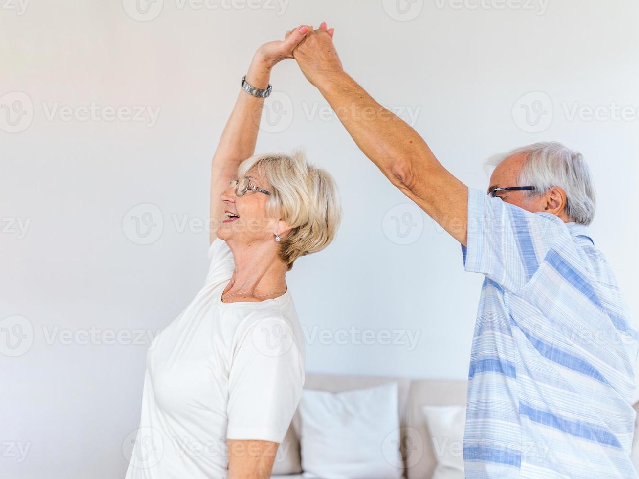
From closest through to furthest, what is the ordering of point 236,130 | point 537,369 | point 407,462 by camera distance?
point 537,369 < point 236,130 < point 407,462

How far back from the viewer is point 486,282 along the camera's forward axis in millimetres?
1441

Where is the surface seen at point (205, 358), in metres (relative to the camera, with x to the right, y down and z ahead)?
(-0.29, 0.30, 1.42)

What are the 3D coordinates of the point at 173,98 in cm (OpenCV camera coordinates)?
(-87, -84, 340)

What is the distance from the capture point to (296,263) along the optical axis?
339 centimetres

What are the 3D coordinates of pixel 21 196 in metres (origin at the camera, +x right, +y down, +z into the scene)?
(-1.78, -0.26, 3.38)

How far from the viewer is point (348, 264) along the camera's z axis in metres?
3.35

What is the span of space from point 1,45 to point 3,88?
26cm

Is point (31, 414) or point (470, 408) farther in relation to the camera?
point (31, 414)

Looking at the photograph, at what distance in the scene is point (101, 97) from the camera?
11.2 ft

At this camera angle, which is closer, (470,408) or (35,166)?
(470,408)

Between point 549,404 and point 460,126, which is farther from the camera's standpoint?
point 460,126

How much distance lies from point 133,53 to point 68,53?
40cm

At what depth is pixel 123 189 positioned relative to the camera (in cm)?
339

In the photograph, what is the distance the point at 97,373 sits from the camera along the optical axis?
3.38 m

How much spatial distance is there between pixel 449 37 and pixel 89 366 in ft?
9.39

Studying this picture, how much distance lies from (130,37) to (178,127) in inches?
24.0

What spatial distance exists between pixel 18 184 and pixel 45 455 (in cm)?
162

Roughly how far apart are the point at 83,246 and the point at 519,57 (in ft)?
9.09

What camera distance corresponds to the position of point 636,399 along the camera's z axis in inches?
130

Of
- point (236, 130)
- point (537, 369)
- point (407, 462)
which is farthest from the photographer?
point (407, 462)

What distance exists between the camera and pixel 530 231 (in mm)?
1247

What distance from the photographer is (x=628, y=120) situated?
10.7ft
